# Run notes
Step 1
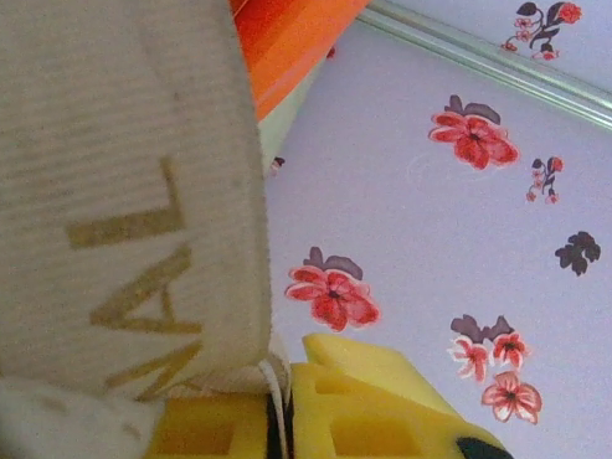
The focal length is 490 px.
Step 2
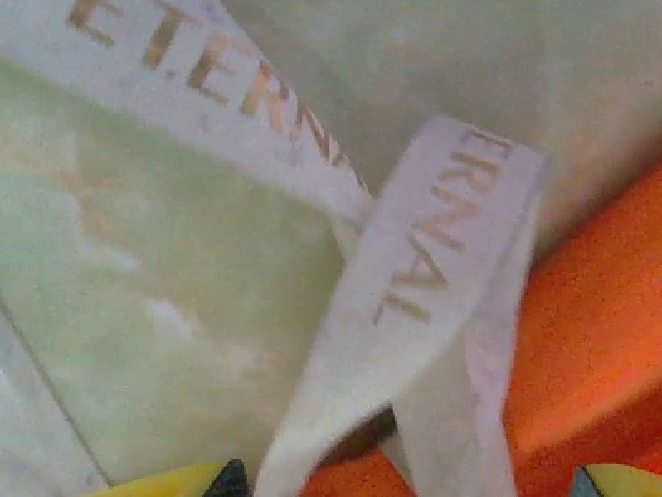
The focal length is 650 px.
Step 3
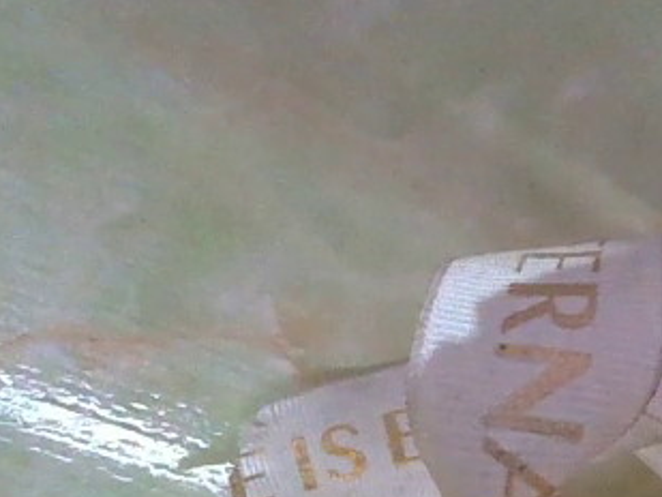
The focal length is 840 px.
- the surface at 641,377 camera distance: 8.0 cm
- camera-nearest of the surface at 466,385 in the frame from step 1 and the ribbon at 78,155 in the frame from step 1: the ribbon at 78,155 in the frame from step 1
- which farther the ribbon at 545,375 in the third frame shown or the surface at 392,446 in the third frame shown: the surface at 392,446 in the third frame shown
